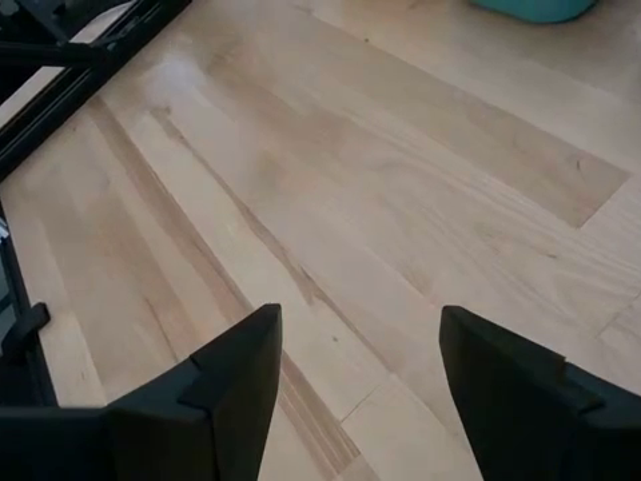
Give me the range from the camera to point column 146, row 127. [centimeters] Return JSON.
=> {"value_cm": 49.4}
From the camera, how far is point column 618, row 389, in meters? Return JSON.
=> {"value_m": 0.065}
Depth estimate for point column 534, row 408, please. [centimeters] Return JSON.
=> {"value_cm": 6.7}
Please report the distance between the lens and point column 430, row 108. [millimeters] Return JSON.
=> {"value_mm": 345}
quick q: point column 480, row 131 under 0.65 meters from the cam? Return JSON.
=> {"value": true}
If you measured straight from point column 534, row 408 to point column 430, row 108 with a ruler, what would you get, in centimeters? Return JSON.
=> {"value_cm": 31.2}
